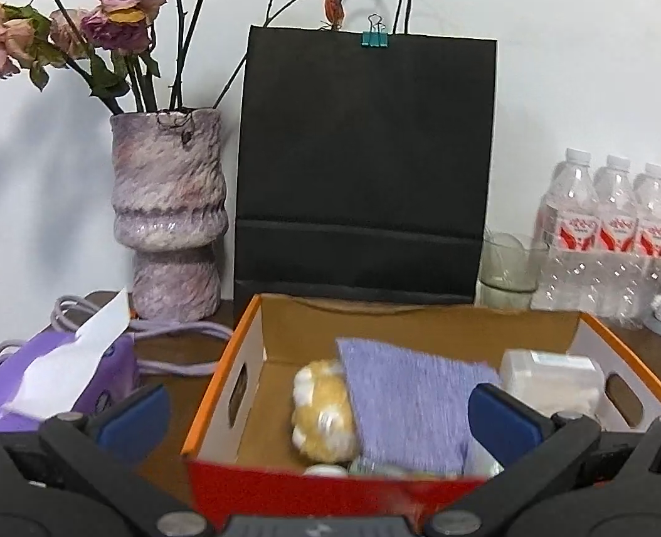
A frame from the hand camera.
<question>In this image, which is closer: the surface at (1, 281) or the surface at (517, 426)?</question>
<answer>the surface at (517, 426)</answer>
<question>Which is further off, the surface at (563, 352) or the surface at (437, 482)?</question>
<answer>the surface at (563, 352)</answer>
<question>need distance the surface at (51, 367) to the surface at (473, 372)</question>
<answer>around 11.7 inches</answer>
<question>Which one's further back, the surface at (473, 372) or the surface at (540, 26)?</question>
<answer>the surface at (540, 26)</answer>
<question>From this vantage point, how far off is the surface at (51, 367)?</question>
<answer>around 10.1 inches</answer>
